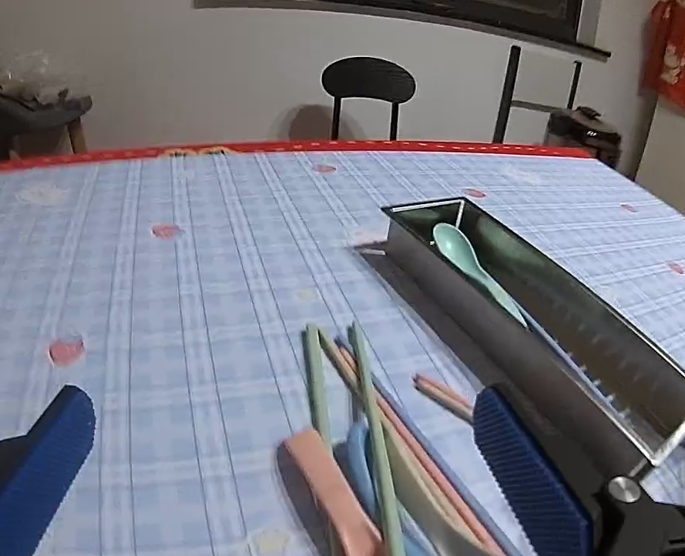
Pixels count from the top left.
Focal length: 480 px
If I'm looking through this camera, how far away is the black chair at <365, 82>? A rough figure will do. Use a full sentence.
Answer:
The image puts the black chair at <365, 82> at a depth of 1.16 m.
If I'm looking through this camera, how far away is the surface at <132, 130>? A rough figure will do. Use a full sentence.
Answer:
The image puts the surface at <132, 130> at a depth of 1.17 m.
If I'm looking through this camera, how far away is the pink spoon at <346, 513>? A rough figure will do. Use a full sentence.
Answer:
The image puts the pink spoon at <346, 513> at a depth of 0.19 m.
